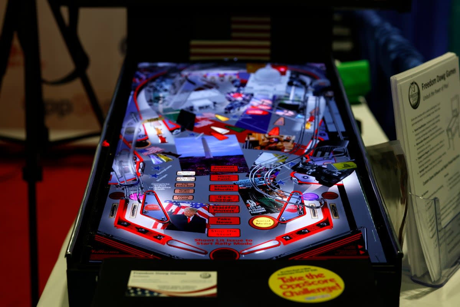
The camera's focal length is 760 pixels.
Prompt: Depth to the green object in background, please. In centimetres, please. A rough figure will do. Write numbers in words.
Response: One hundred twenty-four centimetres.

